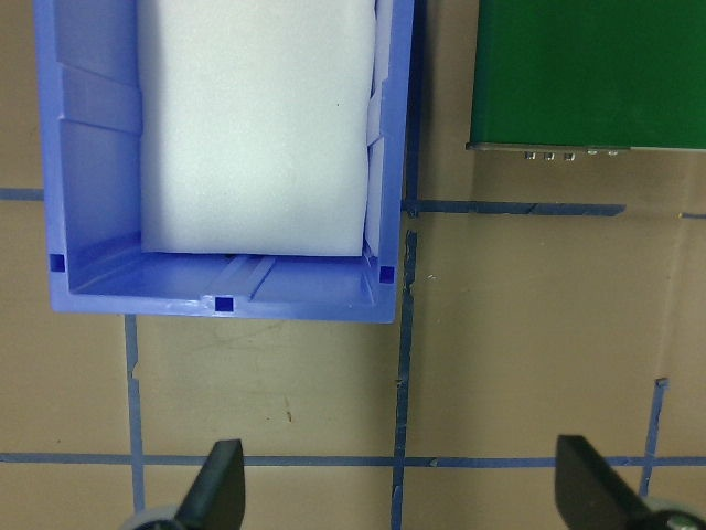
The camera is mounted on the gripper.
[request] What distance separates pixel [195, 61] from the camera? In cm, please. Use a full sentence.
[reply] Measured from the camera, pixel [195, 61] is 37.3 centimeters away.
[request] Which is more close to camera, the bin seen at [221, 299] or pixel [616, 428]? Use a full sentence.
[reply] From the camera's viewpoint, the closer of the bin seen at [221, 299] and pixel [616, 428] is the bin seen at [221, 299].
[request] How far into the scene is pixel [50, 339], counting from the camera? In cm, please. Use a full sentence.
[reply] Judging by eye, pixel [50, 339] is 44.5 centimeters from the camera.
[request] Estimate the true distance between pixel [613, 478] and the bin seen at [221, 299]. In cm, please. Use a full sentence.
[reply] The distance separating pixel [613, 478] and the bin seen at [221, 299] is roughly 23.2 centimeters.
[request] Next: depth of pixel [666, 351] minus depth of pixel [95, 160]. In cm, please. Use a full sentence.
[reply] Pixel [666, 351] is more remote from the camera than pixel [95, 160] by 14.0 centimeters.
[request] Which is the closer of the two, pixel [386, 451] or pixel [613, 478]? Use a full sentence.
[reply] Between pixel [613, 478] and pixel [386, 451], the nearer to the camera turns out to be pixel [613, 478].
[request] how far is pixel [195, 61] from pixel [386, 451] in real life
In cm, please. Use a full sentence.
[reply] Pixel [386, 451] and pixel [195, 61] sit about 36.7 centimeters from each other.
